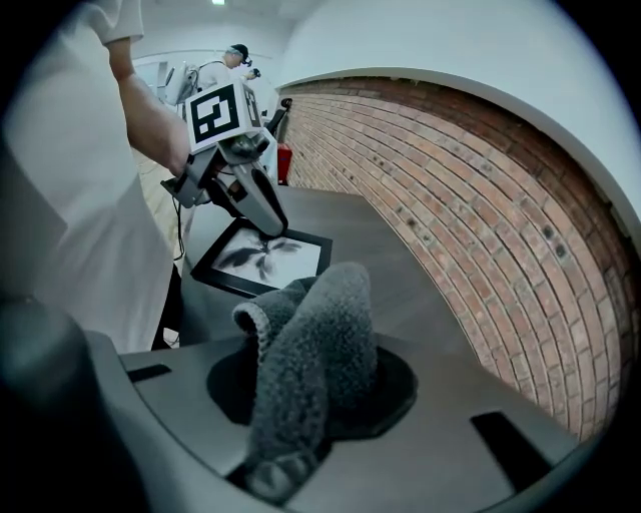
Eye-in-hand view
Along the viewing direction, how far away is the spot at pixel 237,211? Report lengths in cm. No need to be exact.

Roughly 21 cm from the viewpoint.

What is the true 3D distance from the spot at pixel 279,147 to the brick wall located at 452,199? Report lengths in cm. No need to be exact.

I'd say 206 cm.

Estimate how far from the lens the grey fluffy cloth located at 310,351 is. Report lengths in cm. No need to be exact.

It's 8 cm away.

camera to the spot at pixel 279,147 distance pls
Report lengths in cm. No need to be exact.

Looks like 175 cm.

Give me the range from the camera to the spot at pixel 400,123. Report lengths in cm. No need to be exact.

It's roughly 56 cm from the lens.

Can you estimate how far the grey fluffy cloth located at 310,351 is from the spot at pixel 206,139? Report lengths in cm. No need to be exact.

My estimate is 20 cm.

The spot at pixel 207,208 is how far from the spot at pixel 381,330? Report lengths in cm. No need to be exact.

roughly 62 cm

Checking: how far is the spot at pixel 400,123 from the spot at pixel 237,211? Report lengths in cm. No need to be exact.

That's roughly 86 cm.

